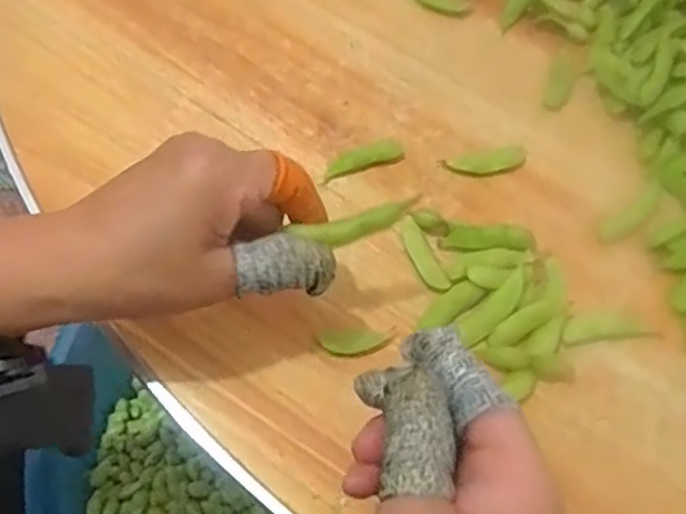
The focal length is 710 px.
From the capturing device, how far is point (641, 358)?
35.7 centimetres

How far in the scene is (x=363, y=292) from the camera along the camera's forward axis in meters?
0.362

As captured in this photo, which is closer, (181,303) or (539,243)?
(181,303)

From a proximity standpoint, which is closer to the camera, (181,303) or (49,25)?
(181,303)

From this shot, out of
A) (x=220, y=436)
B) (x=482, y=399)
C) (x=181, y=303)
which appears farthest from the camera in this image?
(x=220, y=436)

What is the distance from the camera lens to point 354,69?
1.415 ft

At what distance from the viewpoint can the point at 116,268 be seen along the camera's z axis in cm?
25.9

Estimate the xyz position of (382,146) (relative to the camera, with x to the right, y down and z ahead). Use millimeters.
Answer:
(22, -62, 400)

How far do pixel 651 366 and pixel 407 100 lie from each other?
19.7 centimetres

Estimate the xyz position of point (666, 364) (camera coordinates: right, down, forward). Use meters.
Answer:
(0.161, 0.054, 0.357)

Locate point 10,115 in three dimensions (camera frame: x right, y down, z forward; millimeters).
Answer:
(-184, -78, 387)

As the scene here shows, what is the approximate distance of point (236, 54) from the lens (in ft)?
1.401

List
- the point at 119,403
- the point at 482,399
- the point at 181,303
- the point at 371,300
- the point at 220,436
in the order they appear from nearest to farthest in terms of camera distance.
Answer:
the point at 482,399 → the point at 181,303 → the point at 220,436 → the point at 371,300 → the point at 119,403

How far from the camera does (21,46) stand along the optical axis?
411 millimetres

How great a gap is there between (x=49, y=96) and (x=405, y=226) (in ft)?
0.697

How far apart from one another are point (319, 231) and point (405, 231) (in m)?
0.089

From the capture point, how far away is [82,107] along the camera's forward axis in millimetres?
397

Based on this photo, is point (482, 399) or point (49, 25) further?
point (49, 25)

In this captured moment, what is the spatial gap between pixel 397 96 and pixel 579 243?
134 mm

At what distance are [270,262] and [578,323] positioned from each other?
169 millimetres

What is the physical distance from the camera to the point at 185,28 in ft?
1.422

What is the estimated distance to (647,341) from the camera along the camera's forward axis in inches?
14.21

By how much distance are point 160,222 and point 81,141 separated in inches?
6.11
